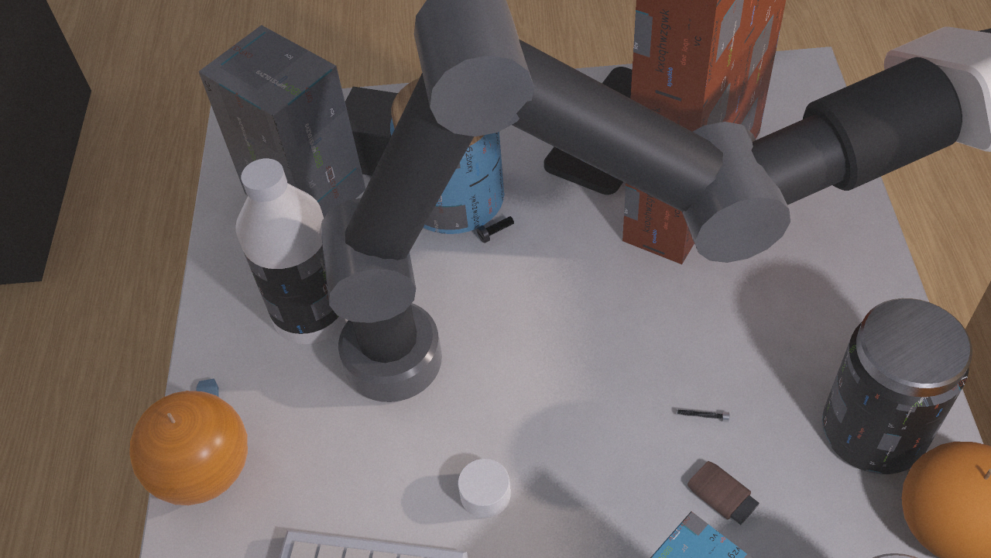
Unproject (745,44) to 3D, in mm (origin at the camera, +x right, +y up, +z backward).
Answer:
(186, 174, -770)

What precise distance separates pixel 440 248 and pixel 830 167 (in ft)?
1.207

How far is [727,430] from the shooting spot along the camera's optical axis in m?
0.775

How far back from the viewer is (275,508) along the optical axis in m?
0.759

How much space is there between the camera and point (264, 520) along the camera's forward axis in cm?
75.4

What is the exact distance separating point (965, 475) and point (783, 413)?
147mm

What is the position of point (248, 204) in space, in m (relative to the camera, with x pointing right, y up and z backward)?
(-0.178, 0.054, -0.747)

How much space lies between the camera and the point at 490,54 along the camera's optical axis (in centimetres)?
55.9

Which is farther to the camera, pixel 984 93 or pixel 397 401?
pixel 397 401

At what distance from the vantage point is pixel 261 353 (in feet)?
2.766

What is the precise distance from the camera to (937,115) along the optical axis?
2.061 ft

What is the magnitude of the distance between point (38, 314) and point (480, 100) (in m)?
1.392

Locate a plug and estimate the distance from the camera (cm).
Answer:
[722, 493], 73.4 cm

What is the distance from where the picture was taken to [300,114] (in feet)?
2.691

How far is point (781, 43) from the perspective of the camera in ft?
6.657

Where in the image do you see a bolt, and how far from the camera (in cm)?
(493, 229), 89.4 cm

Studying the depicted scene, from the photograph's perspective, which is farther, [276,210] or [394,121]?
[394,121]

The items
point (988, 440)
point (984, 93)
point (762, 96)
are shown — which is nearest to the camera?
point (984, 93)

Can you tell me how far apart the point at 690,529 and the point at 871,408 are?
174 mm
